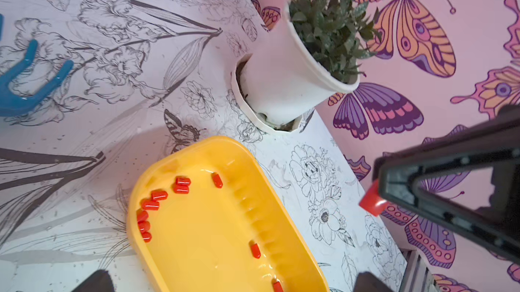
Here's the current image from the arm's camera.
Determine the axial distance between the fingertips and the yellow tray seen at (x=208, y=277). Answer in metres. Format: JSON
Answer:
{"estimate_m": 0.128}
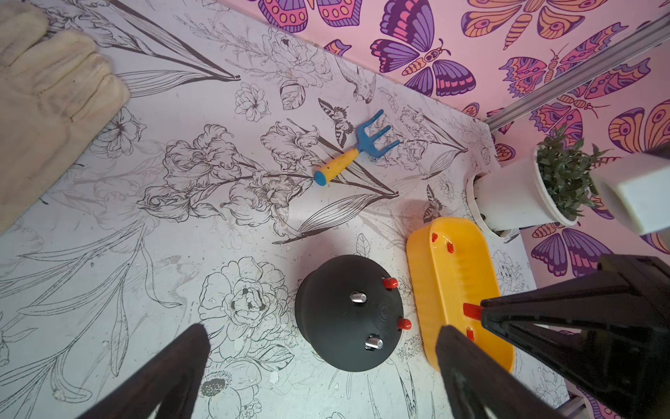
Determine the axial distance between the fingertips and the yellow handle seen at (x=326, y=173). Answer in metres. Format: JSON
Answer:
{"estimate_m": 0.287}
